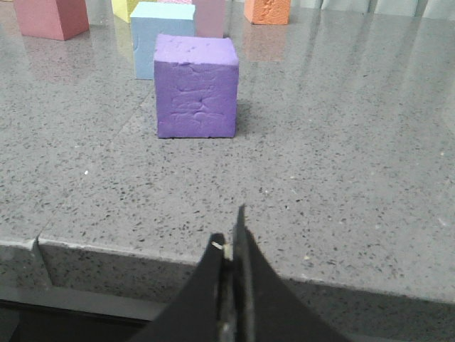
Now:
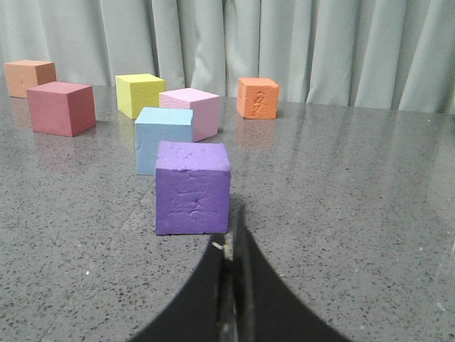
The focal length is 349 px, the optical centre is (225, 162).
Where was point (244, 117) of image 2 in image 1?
[252, 23]
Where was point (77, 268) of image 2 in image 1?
[75, 168]
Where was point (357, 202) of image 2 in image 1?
[375, 108]
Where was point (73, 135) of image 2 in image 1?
[65, 39]
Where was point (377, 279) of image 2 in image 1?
[395, 182]
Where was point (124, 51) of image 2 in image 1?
out of view
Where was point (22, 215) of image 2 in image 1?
[14, 117]
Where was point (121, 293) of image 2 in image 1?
[122, 191]
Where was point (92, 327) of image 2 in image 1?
[93, 223]
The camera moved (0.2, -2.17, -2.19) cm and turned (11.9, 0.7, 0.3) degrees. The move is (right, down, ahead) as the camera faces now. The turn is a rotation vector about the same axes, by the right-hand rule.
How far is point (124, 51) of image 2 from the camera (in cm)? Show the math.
Match in image 1: out of view, so can't triangulate
Depth ≈ 74.8 cm
